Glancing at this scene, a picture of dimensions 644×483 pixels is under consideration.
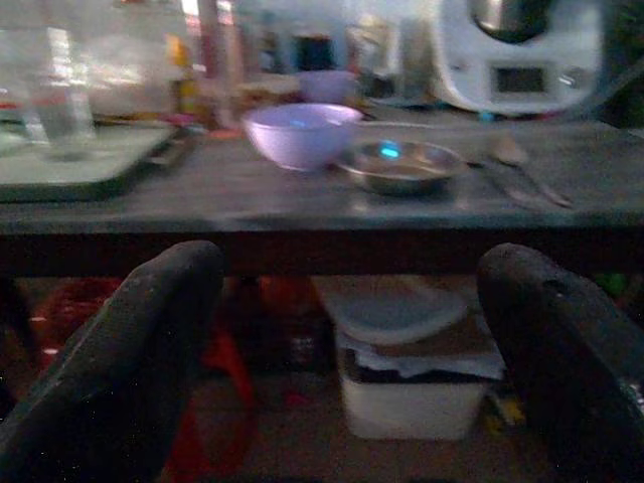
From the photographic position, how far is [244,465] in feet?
2.869

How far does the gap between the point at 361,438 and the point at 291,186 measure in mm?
701

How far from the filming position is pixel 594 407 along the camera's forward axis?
0.061 meters

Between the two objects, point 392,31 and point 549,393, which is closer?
point 549,393

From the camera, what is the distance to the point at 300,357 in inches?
41.29

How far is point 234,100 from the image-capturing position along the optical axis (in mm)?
709

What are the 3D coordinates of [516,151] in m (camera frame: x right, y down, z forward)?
(0.277, -0.136, 0.586)

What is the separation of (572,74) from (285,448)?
95.1cm

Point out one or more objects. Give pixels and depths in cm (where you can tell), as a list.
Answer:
- lilac plastic bowl (301, 134): 45.6 cm
- clear drinking glass (62, 116)

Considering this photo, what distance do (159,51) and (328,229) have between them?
51.1cm

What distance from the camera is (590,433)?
0.062 meters

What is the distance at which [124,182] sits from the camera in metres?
0.472

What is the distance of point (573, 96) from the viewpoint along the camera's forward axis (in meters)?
0.728

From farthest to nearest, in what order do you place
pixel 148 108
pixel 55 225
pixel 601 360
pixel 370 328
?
pixel 370 328 > pixel 148 108 > pixel 55 225 > pixel 601 360

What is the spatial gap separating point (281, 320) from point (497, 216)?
2.197 ft

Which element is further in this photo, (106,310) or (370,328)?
(370,328)

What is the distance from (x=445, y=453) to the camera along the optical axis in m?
0.903

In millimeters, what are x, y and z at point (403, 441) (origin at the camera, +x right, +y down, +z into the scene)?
(176, 447, 927)
